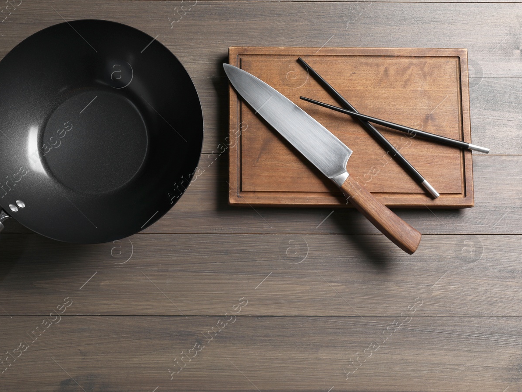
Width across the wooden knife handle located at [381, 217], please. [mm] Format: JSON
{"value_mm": 26}
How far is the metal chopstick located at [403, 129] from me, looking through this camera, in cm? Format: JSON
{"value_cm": 63.8}
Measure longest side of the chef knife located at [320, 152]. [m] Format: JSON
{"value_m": 0.336}
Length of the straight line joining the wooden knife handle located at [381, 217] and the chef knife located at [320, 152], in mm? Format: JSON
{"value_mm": 107}
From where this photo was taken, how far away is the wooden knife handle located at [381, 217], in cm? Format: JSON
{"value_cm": 61.0}
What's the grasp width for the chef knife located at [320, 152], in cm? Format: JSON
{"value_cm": 4.3}
